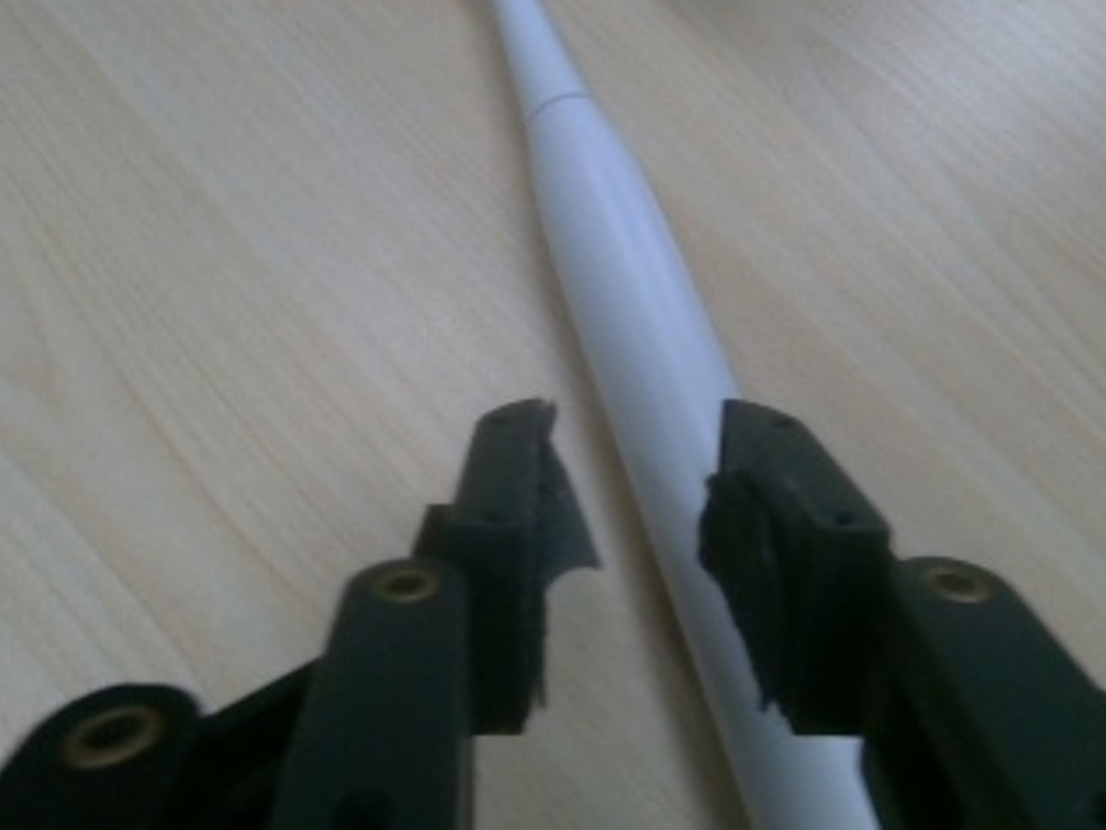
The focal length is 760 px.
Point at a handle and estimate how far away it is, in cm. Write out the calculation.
Position in the image: (628, 285)
Edge pixels: (614, 435), (736, 391)
Size in pixels = sqrt((736 - 614)^2 + (435 - 391)^2) = 130 px
Real size ≈ 2.3 cm
Depth = focal length * real size / size in pixels = 760 * 2.3 / 130 = 13.4 cm
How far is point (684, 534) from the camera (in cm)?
12.3
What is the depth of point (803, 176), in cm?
18.7
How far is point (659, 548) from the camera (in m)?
0.131
